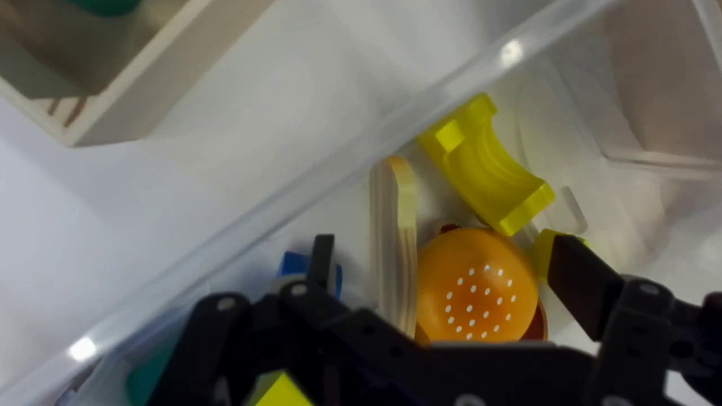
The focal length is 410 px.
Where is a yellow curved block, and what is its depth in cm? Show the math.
Position in the image: (507, 195)
Opposite edges: (450, 114), (526, 223)
Apparent size = √((526 - 450)² + (223 - 114)²) = 133 px
Real size ≈ 6.2 cm
Depth = focal length × real size / apparent size = 410 × 6.2 / 133 = 19.1 cm
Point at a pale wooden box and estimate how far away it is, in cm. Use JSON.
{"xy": [98, 72], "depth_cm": 17.4}
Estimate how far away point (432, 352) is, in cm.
9.2
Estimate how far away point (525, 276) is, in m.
0.201
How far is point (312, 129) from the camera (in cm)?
19.7
